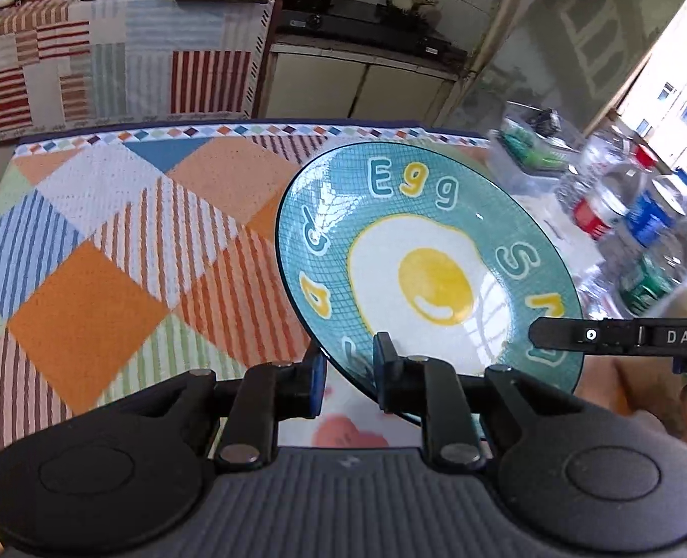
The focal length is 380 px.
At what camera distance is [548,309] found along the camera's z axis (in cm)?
21.6

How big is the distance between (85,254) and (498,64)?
1.14 meters

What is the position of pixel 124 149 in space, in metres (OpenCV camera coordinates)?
(-0.269, -0.154, 0.385)

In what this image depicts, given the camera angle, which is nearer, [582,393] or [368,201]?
[368,201]

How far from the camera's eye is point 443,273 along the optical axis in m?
0.22

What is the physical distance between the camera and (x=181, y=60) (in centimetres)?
91.4

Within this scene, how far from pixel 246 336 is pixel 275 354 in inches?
1.13

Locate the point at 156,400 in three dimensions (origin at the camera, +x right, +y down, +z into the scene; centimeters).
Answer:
(-4.4, 2.9, 7.8)

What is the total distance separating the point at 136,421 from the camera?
65 millimetres

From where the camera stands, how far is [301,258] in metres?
0.18

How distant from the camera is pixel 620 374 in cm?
38.1

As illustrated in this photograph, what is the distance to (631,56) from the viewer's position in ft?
1.89

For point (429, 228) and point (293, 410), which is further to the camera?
point (429, 228)

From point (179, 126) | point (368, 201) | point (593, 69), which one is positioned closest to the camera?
point (368, 201)

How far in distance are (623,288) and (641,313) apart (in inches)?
1.65

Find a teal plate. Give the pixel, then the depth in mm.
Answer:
(419,258), 220 mm

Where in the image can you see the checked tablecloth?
[91,273]

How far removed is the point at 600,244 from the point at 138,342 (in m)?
0.55

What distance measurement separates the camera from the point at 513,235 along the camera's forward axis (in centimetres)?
24.1
